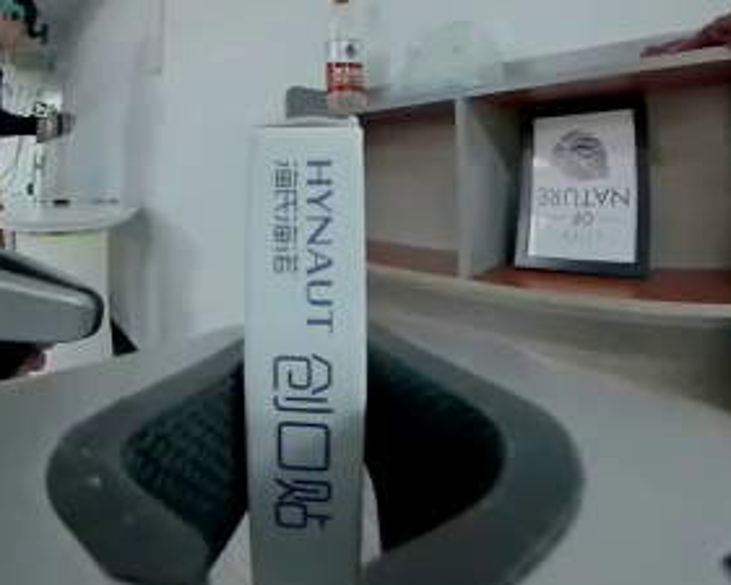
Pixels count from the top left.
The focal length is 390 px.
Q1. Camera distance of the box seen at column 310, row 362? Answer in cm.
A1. 8.7 cm

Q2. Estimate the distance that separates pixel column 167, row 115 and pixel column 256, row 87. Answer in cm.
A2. 59.1 cm

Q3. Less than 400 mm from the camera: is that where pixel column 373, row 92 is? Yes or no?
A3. No

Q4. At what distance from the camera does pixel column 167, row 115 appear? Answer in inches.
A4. 47.4 in

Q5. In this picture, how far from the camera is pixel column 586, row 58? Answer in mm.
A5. 406 mm

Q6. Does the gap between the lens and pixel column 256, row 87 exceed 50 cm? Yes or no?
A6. Yes

